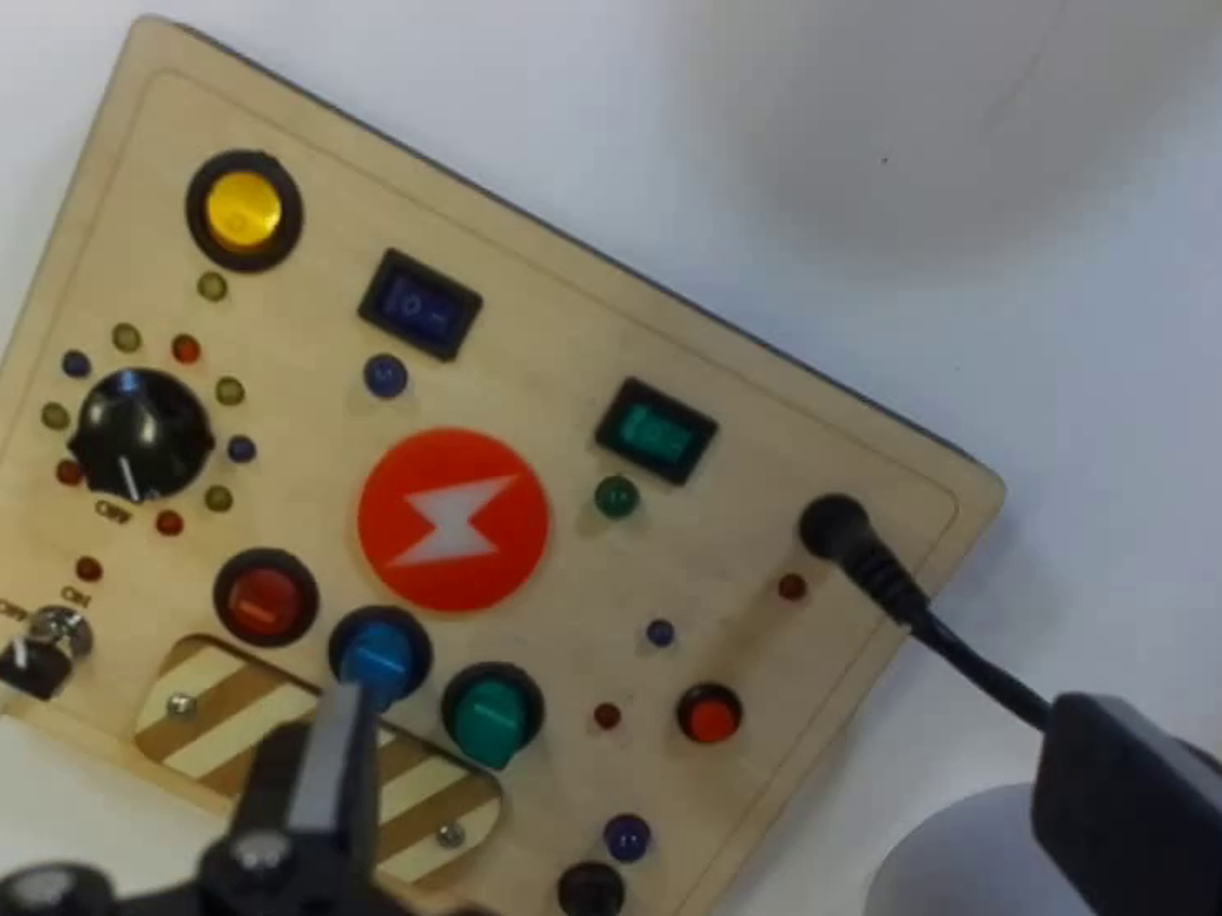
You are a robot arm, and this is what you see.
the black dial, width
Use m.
0.026 m
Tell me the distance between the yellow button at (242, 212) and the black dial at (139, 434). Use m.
0.047 m
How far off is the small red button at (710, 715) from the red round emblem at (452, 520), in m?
0.068 m
